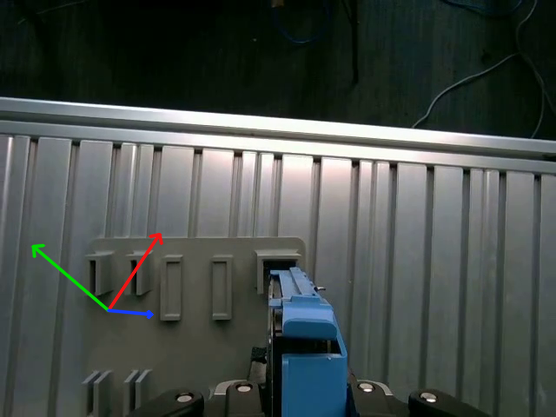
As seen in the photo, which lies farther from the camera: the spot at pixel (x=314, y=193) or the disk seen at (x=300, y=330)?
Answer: Of the pair the spot at pixel (x=314, y=193) and the disk seen at (x=300, y=330), the one farther out is the spot at pixel (x=314, y=193).
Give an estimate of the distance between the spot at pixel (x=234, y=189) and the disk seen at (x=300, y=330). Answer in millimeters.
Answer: In the real scene, the spot at pixel (x=234, y=189) and the disk seen at (x=300, y=330) are separated by 246 mm, point to point.
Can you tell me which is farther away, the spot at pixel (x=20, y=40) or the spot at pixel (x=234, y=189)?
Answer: Of the spot at pixel (x=20, y=40) and the spot at pixel (x=234, y=189), the one farther from the camera is the spot at pixel (x=20, y=40).
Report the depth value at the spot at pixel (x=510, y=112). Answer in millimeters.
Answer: Relative to the camera, the spot at pixel (x=510, y=112) sits at a depth of 1273 mm.
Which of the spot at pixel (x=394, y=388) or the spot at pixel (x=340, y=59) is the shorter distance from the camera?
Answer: Looking at the spot at pixel (x=394, y=388) and the spot at pixel (x=340, y=59), the camera sits closer to the spot at pixel (x=394, y=388).
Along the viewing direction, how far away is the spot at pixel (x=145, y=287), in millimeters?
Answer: The range from the camera to the spot at pixel (x=145, y=287) is 311 mm.
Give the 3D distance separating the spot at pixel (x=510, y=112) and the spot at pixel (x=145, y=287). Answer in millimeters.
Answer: distance from the spot at pixel (x=510, y=112) to the spot at pixel (x=145, y=287) is roughly 1450 mm
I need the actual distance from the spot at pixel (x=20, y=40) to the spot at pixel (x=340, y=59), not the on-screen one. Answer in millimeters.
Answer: The spot at pixel (x=20, y=40) and the spot at pixel (x=340, y=59) are 1106 mm apart.
